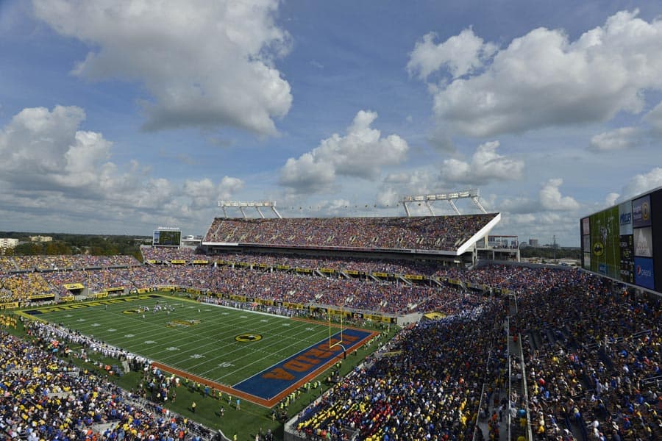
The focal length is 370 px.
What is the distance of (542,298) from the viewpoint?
29.3 m

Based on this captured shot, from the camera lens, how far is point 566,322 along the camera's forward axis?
70.9 feet

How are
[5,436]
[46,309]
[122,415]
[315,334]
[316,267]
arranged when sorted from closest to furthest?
1. [5,436]
2. [122,415]
3. [315,334]
4. [46,309]
5. [316,267]

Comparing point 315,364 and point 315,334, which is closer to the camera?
point 315,364

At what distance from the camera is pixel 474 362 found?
67.6 feet

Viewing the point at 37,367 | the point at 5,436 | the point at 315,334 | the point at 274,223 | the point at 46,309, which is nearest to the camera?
the point at 5,436

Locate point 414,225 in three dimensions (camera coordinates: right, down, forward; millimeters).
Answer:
(12727, 729, 56812)

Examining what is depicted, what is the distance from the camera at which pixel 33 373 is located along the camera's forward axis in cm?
1909

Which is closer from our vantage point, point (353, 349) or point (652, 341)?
point (652, 341)

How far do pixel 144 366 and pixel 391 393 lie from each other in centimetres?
1667

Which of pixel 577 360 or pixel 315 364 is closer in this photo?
pixel 577 360

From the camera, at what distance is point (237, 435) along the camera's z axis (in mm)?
17688

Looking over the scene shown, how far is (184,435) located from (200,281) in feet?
144

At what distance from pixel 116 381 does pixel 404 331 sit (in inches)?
847

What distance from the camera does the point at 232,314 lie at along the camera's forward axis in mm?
42469

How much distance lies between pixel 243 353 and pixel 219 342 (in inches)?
152

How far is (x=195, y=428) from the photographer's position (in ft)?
57.1

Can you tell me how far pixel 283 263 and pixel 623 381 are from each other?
164ft

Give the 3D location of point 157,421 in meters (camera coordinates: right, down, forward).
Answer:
(-7.91, 9.15, 16.95)

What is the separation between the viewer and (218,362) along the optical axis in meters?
26.9

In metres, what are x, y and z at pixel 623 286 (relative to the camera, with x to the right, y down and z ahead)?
(19.15, 4.31, 24.41)

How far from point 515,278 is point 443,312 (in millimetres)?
8860

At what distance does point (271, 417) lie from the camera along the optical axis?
19.5m
